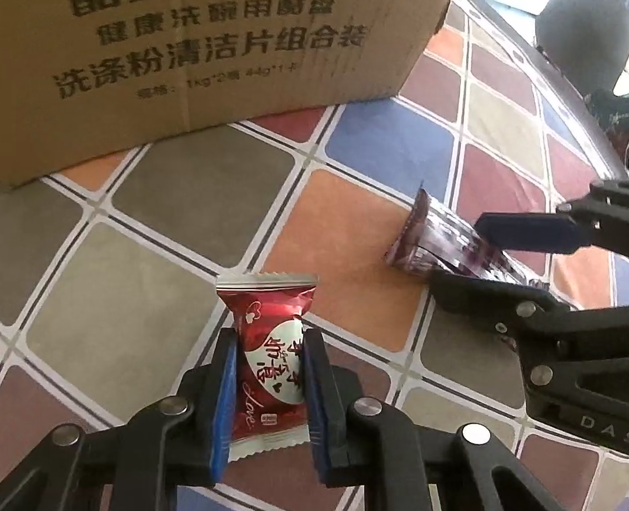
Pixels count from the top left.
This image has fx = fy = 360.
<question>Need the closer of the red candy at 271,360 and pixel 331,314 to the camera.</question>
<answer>The red candy at 271,360 is closer.</answer>
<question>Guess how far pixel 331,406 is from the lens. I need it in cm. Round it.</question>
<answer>8 centimeters.</answer>
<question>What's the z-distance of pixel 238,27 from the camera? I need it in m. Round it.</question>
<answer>Somewhere near 0.11 meters.</answer>
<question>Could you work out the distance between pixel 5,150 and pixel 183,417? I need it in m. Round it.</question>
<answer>Somewhere around 0.14 meters.</answer>
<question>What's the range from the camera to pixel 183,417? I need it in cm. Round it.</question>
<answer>7 centimeters, roughly.</answer>
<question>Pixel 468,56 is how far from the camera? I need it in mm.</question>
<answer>About 255 millimeters.</answer>
